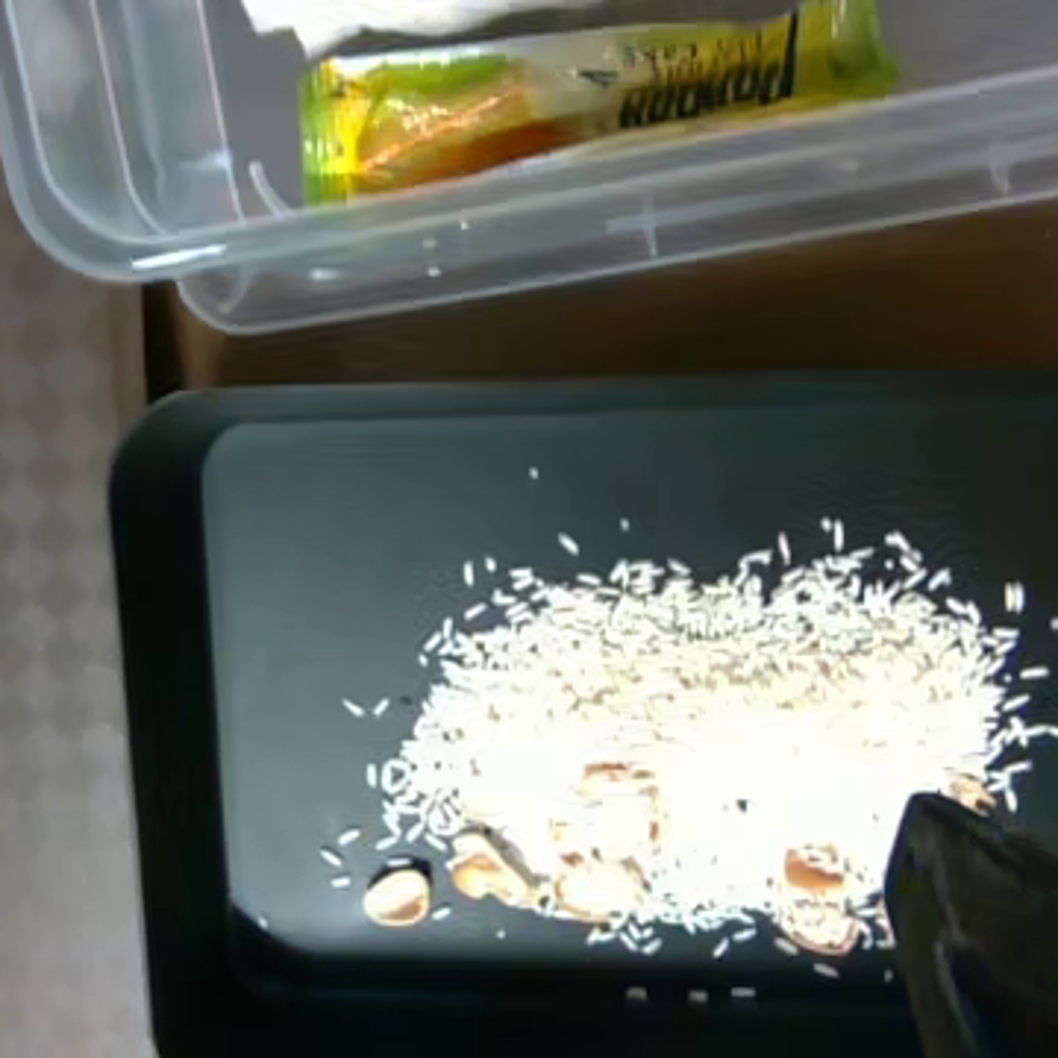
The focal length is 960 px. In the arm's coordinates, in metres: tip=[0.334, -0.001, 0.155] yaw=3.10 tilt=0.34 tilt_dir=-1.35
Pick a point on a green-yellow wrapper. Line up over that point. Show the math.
Green-yellow wrapper: pixel (592, 72)
Where the gripper would land: (463, 593)
Error right in the image ≈ 0.029 m
Error up in the image ≈ 0.123 m
Image right, in the arm's axes = (cos(yaw), sin(yaw)) = (cos(3.10), sin(3.10)) = (-0.999, 0.042)
Image up, in the arm's axes = (-sin(yaw), cos(yaw)) = (-0.042, -0.999)
Move = error right × image right + error up × image up = 0.029 × (-0.999, 0.042) + 0.123 × (-0.042, -0.999) = (-0.034, -0.122) m
Target = tip + move = (0.334, -0.001) + (-0.034, -0.122) = (0.300, -0.123) m
Length of the move = √((-0.034)² + (-0.122)²) = 0.127 m
Lined up before moving (within 0.02 m)? 0.127 ≥ 0.02, so no
